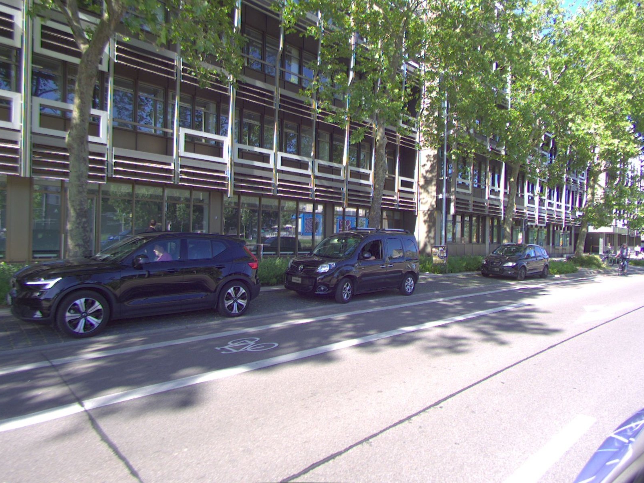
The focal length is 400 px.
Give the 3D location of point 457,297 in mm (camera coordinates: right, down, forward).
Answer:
(3769, 1504, 11350)

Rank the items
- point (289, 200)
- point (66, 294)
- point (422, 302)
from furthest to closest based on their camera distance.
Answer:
point (289, 200) > point (422, 302) > point (66, 294)

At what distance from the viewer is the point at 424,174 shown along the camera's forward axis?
89.8 feet

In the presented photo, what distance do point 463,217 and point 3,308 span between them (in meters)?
28.5

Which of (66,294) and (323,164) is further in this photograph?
(323,164)

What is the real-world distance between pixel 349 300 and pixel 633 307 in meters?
6.87

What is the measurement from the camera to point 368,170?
2392 cm

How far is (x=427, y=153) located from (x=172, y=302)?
23.5 meters

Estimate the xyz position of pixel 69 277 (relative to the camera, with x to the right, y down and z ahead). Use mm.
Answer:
(-3843, 519, 5894)

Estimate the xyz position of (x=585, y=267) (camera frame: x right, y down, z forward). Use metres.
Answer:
(16.39, 1.57, 25.80)

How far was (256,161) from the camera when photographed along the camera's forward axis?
18.4m

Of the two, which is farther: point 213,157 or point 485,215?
point 485,215

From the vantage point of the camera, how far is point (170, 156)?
15.5 metres

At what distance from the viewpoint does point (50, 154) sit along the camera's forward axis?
13547 millimetres

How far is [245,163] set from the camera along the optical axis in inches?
755

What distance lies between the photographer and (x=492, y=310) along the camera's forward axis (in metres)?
9.17

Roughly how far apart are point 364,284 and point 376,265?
603 mm

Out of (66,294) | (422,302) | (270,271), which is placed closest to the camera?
(66,294)

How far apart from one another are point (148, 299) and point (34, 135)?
948cm

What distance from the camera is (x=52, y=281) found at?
5821 millimetres

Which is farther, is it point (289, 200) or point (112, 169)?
point (289, 200)

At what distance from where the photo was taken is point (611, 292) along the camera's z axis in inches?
528

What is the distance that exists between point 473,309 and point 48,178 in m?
14.8
